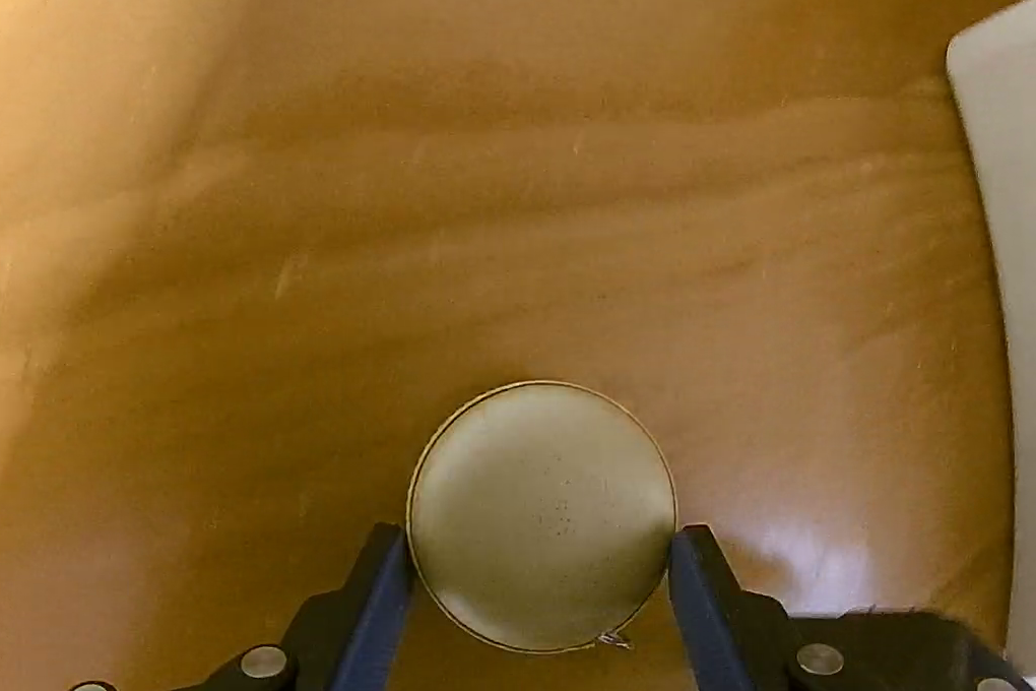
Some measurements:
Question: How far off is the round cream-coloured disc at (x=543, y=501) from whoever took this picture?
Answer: 11.4 centimetres

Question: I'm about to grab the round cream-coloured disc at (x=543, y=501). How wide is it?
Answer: 5.1 centimetres

